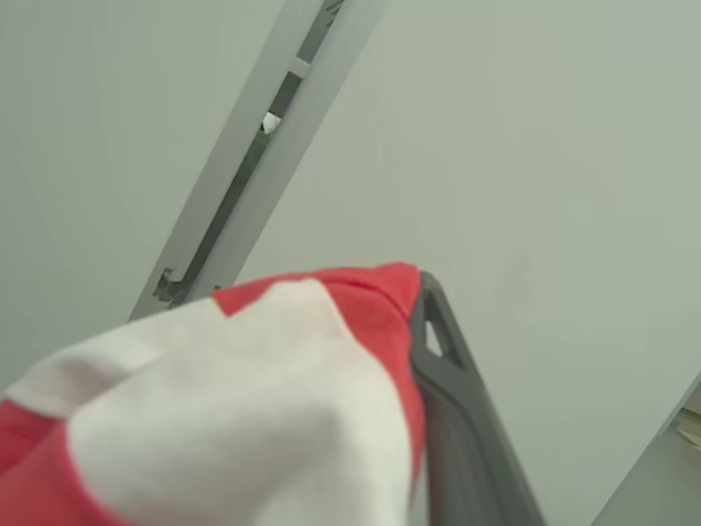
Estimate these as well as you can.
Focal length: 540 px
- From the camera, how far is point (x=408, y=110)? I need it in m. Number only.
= 0.598
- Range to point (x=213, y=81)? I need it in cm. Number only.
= 53.2
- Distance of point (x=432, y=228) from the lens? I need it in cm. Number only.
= 68.9
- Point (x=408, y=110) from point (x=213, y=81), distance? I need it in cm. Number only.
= 21.0
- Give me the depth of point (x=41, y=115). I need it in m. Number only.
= 0.497
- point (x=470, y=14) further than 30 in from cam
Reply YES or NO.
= NO.
